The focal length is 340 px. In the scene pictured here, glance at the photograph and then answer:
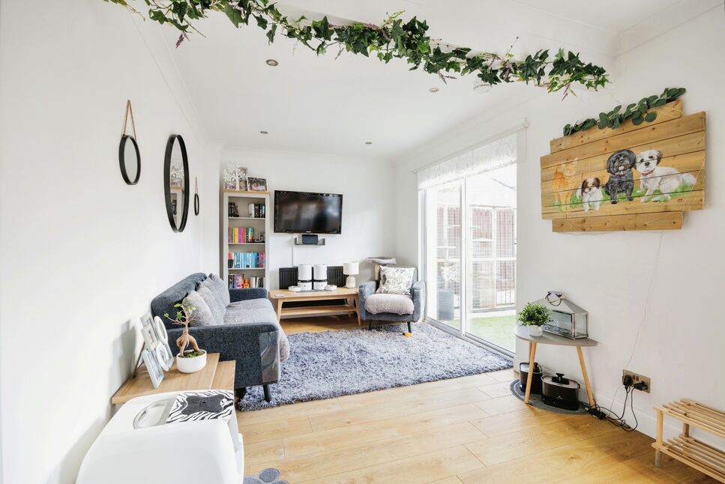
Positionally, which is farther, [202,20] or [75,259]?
[202,20]

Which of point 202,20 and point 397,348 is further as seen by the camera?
point 397,348

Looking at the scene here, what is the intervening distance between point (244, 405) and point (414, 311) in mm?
2428

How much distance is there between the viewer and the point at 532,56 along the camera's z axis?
1991mm

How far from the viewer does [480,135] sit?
366 cm

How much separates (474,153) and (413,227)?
1658mm

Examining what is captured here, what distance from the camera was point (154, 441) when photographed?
110 cm

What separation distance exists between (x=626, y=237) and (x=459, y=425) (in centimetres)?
165

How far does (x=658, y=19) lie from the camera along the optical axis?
2.04 metres

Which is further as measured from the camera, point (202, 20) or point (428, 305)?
point (428, 305)

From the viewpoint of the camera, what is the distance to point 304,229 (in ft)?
17.2

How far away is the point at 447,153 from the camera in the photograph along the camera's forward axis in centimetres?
429

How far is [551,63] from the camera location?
204 cm

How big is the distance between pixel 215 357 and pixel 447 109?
9.91ft

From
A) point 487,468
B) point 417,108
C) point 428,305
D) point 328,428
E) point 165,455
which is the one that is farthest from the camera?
point 428,305

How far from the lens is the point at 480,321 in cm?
405

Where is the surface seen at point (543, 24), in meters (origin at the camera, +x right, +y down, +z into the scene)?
(1.06, -1.28, 2.02)

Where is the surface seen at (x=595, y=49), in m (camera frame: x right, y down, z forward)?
(1.50, -1.24, 2.21)

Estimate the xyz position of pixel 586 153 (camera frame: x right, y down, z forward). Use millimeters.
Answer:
(1600, -634, 2459)

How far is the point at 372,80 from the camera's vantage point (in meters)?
2.85

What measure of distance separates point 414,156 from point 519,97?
2143mm

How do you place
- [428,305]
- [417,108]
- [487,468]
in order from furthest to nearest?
[428,305]
[417,108]
[487,468]

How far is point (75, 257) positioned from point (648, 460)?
294 cm
